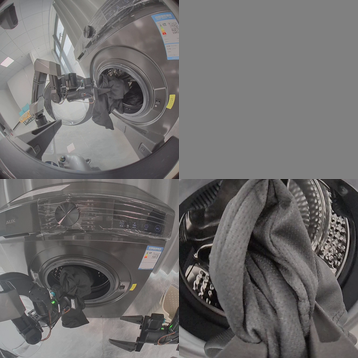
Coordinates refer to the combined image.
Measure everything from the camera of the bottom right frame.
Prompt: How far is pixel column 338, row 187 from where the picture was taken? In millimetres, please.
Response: approx. 78 millimetres

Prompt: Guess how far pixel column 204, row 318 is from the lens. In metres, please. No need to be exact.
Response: approx. 0.20 metres

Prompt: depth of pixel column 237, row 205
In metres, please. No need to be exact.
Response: approx. 0.07 metres

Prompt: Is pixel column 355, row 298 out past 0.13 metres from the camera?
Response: yes

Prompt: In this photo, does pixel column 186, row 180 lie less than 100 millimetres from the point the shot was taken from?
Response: yes

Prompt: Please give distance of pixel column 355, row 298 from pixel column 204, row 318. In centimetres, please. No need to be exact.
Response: approx. 26 centimetres

